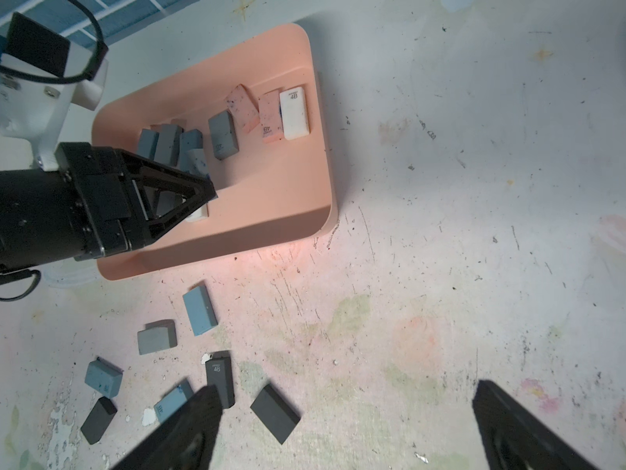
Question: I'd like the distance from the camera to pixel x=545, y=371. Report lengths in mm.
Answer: approx. 182 mm

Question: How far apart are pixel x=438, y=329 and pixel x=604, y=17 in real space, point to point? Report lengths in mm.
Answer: approx. 270 mm

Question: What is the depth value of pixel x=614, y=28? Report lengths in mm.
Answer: approx. 188 mm

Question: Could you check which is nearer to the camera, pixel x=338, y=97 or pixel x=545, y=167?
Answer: pixel x=545, y=167

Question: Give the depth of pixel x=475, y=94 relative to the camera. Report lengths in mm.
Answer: approx. 222 mm

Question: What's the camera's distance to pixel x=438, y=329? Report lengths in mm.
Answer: approx. 213 mm

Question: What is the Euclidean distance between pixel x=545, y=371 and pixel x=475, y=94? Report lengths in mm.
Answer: approx. 219 mm

